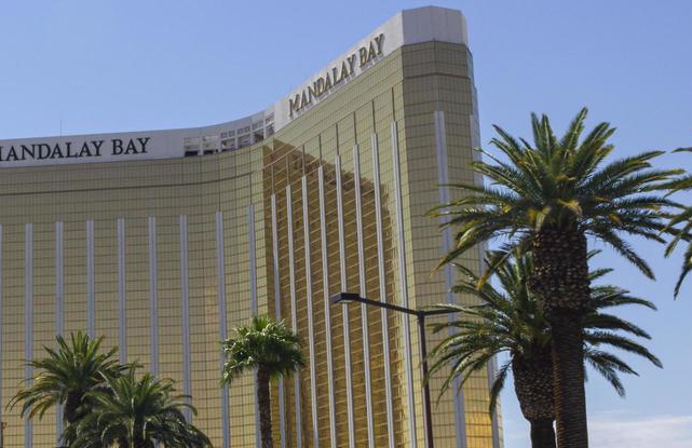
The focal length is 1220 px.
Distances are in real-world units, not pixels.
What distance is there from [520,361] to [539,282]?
6.37 metres

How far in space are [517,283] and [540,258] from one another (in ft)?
18.5

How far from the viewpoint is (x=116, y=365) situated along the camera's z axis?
65.8 m

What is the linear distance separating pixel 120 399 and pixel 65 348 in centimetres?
652

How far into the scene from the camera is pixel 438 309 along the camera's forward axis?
40.9 m

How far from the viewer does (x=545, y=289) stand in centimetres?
3850

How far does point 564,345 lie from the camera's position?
38.5 metres

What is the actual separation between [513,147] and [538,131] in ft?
3.13

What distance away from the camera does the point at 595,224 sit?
39463 mm

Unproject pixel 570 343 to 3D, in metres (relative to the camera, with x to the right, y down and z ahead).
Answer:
(6.70, 3.66, 38.48)

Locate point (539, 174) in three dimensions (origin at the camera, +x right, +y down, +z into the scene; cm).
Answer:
(581, -150, 3881)

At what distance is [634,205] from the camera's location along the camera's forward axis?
39397 millimetres

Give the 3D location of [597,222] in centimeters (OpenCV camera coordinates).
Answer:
(766, -1, 3947)

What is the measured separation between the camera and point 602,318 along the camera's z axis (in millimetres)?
42754

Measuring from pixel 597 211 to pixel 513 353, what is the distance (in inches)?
299

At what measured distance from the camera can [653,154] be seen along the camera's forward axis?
39490 millimetres

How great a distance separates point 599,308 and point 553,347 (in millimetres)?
4339

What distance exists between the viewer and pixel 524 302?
44.0 m
